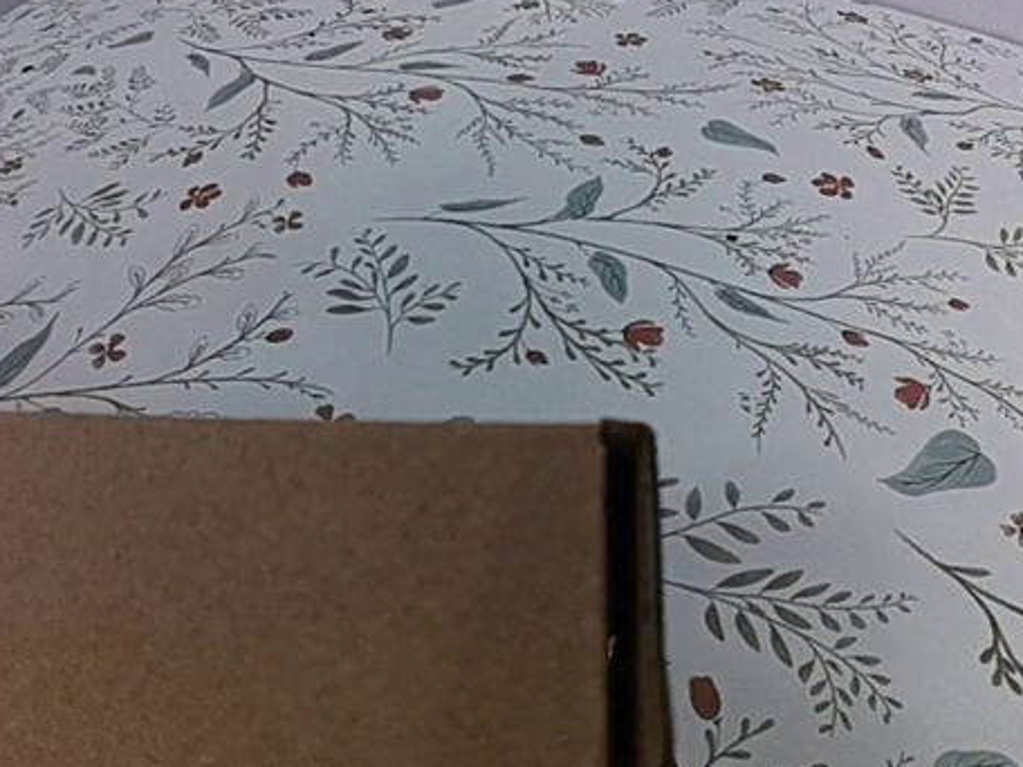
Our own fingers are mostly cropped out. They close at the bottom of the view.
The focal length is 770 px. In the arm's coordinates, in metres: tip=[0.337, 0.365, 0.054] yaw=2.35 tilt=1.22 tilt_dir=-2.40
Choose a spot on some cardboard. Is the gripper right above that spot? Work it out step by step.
Cardboard: at (178, 651)
Going straight down, the gripper lands at: (597, 736)
Offset right in the image: about -0.029 m
Offset up in the image: about -0.015 m, after correcting for the viewing angle (in raw pixels, the point is above the landing spot)
Image right, in the arm's axes = (cos(yaw), sin(yaw)) = (cos(2.35), sin(2.35)) = (-0.703, 0.711)
Image up, in the arm's axes = (-sin(yaw), cos(yaw)) = (-0.711, -0.703)
Move = offset right * image right + offset up * image up = -0.029 * (-0.703, 0.711) + (-0.015) * (-0.711, -0.703) = (0.031, -0.010) m
New position = tip + move = (0.337, 0.365) + (0.031, -0.010) = (0.368, 0.355) m
Distance to move = sqrt(0.031^2 + (-0.010)^2) = 0.033 m
Lined up (within 0.02 m)? 0.033 >= 0.02, so no
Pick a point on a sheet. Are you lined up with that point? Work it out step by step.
Sheet: at (941, 301)
Going straight down, the gripper lands at: (597, 736)
Offset right in the image: about 0.117 m
Offset up in the image: about 0.139 m
Image right, in the arm's axes = (cos(yaw), sin(yaw)) = (cos(2.35), sin(2.35)) = (-0.703, 0.711)
Image up, in the arm's axes = (-sin(yaw), cos(yaw)) = (-0.711, -0.703)
Move = offset right * image right + offset up * image up = 0.117 * (-0.703, 0.711) + 0.139 * (-0.711, -0.703) = (-0.181, -0.015) m
New position = tip + move = (0.337, 0.365) + (-0.181, -0.015) = (0.156, 0.350) m
Distance to move = sqrt((-0.181)^2 + (-0.015)^2) = 0.182 m
Lined up (within 0.02 m)? 0.182 >= 0.02, so no
